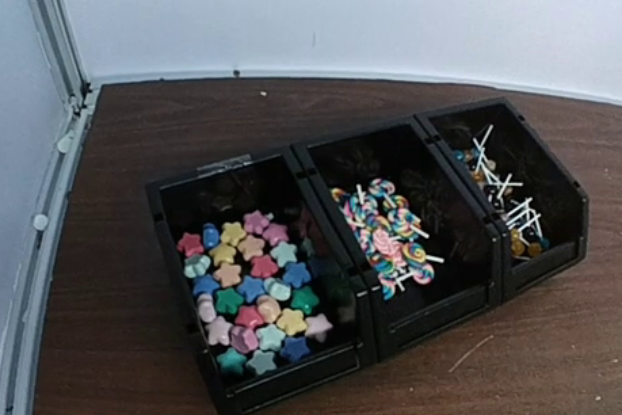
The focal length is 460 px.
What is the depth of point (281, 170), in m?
0.371
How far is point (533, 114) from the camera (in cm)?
54.6
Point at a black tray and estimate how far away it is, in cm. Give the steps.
Position in the image: (233, 187)
Edge pixels: (221, 161), (305, 389)
Span in pixels = sqrt((305 - 221)**2 + (389 - 161)**2) = 243 px
Physical span ~ 18.1 cm
Distance from the camera = focal length * physical span / span in pixels = 460 * 18.1 / 243 = 34.3 cm
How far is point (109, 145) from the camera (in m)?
0.456
